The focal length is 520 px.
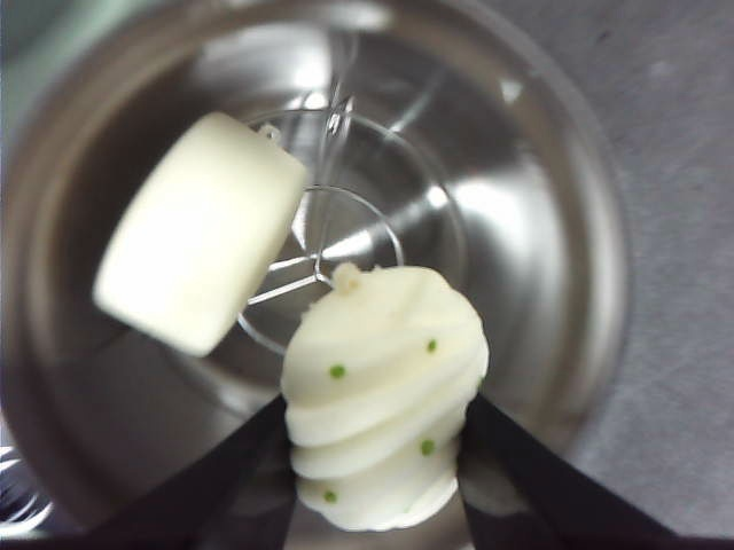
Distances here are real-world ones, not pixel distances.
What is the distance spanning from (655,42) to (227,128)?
25.8 cm

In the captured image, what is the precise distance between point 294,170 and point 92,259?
0.064 metres

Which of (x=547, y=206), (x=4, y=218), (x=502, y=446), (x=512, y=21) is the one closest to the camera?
(x=502, y=446)

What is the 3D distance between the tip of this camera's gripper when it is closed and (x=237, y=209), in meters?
0.057

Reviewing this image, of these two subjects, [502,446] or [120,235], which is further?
[120,235]

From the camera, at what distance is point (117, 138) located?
14.6 centimetres

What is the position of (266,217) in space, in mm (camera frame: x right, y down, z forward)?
(-27, -14, 129)

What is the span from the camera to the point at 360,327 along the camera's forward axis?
9.6 cm

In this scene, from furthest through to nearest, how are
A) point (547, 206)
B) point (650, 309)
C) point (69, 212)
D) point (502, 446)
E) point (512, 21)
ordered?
point (650, 309)
point (512, 21)
point (547, 206)
point (69, 212)
point (502, 446)

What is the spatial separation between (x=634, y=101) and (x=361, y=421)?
10.60 inches

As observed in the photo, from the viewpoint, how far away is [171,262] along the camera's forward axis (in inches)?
4.90

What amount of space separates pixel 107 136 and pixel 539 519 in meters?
0.143

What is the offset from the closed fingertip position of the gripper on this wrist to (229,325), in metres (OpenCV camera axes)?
(-0.039, -0.016, 0.013)

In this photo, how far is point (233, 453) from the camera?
8.8cm

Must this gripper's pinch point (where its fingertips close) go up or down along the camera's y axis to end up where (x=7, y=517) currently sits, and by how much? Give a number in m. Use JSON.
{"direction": "down", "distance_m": 0.055}

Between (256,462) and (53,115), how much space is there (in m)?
0.112

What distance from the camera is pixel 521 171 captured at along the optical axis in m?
0.203

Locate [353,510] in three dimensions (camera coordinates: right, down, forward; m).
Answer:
(-0.004, 0.043, 0.093)

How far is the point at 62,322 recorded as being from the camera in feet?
0.461

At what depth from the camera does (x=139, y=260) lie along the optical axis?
0.122 m

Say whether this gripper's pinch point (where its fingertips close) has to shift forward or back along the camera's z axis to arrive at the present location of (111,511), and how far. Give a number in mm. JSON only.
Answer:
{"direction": "forward", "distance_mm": 21}

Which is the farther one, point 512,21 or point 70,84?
point 512,21

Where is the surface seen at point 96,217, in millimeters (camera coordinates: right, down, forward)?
(-78, -16, 146)

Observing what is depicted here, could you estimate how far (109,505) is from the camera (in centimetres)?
14.2

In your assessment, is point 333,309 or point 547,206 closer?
point 333,309

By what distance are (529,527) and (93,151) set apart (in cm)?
14.2

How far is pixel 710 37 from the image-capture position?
28.7 centimetres
